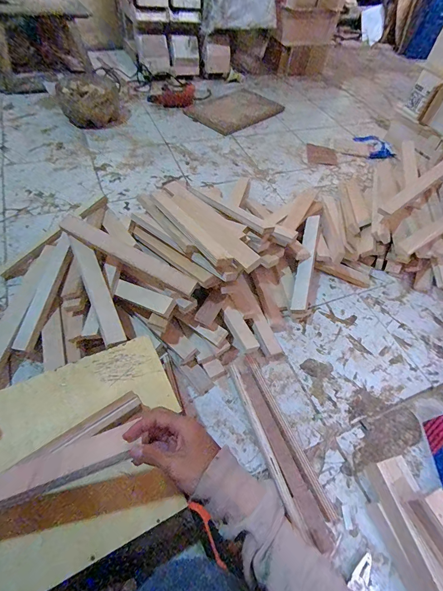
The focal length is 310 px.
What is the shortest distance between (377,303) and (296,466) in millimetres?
514

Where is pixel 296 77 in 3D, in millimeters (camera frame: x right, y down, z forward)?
(434, -1261, 1777)

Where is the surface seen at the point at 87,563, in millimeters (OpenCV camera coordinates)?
(-179, 358, 410)

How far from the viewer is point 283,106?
1.54 metres

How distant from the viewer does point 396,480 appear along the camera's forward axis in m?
0.54

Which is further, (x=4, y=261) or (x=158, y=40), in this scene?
(x=158, y=40)

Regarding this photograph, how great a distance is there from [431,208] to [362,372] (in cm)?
57.0

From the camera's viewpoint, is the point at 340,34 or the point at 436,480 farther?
the point at 340,34

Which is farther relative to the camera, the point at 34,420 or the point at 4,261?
the point at 4,261

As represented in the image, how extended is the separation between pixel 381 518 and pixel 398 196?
788 millimetres

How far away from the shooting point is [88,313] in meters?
0.67

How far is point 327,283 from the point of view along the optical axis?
894 mm

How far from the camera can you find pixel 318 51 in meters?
1.76

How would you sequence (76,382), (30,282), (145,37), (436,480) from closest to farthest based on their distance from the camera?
(76,382) → (436,480) → (30,282) → (145,37)

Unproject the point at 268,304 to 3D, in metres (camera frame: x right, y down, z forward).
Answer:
(0.125, 0.025, 0.816)

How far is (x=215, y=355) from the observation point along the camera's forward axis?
0.70m

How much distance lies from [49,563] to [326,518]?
449mm

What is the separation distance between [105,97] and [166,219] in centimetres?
93.4

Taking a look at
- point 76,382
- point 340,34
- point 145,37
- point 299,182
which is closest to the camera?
point 76,382

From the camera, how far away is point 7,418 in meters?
0.51

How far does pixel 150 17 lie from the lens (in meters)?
1.43

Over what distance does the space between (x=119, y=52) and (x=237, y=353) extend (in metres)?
2.06

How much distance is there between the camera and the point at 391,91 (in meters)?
1.82
